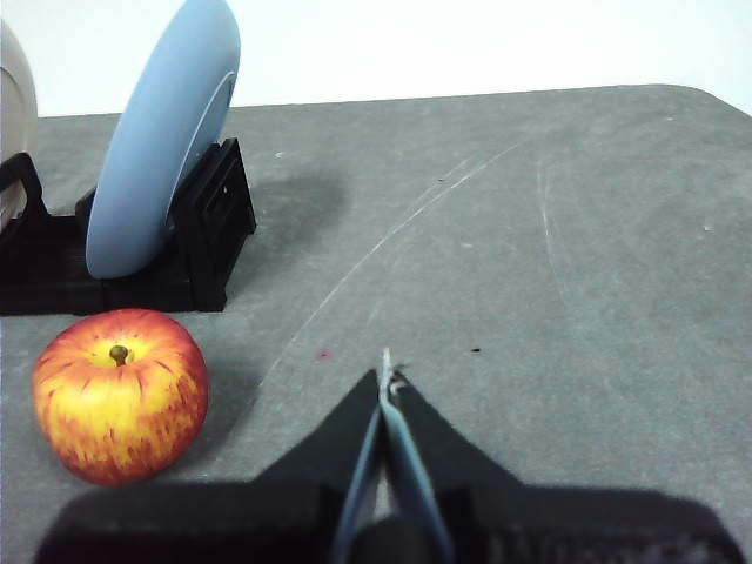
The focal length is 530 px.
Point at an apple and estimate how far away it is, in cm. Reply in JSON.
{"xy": [121, 381], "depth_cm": 21.5}
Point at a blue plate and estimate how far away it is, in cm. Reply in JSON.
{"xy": [170, 122], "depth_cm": 26.9}
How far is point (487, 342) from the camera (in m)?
0.318
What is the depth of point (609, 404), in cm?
27.4
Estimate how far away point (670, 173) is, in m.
0.504
